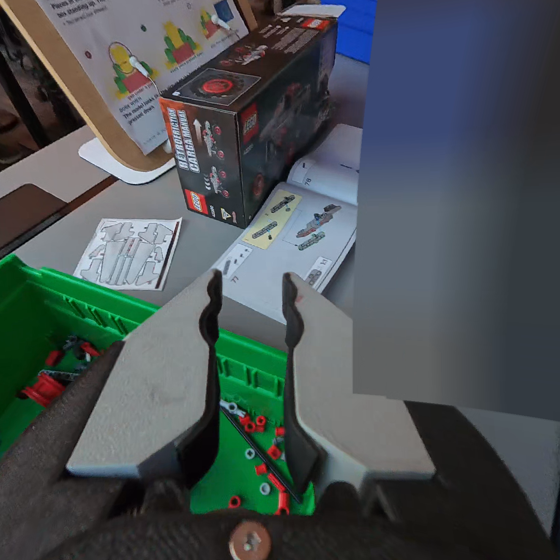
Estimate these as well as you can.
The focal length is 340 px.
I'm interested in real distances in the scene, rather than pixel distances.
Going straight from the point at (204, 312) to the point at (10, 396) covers 289 millimetres.
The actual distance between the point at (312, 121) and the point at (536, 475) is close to 470 millimetres.
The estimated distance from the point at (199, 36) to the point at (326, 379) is 526 millimetres.
